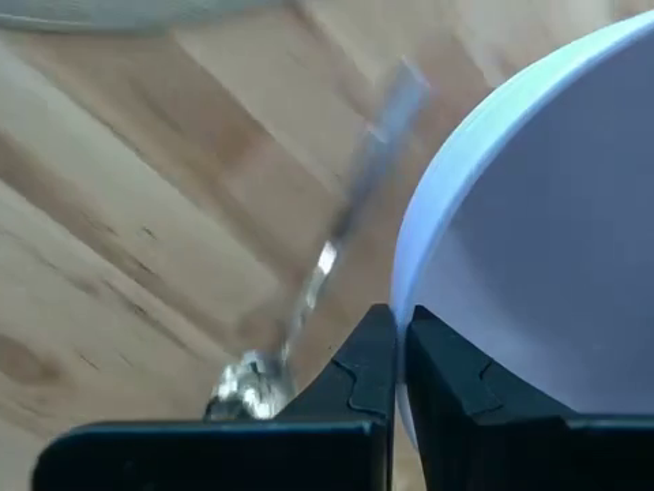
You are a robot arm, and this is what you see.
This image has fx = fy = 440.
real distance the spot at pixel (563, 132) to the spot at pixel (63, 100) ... 17 cm
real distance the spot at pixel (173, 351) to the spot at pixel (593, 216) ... 18 cm
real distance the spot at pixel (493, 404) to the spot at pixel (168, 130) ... 16 cm
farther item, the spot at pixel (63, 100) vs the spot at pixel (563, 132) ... The spot at pixel (63, 100)
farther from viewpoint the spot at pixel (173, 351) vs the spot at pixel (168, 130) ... The spot at pixel (173, 351)
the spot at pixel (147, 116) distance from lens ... 17 cm
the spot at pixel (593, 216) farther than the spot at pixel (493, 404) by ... 6 cm
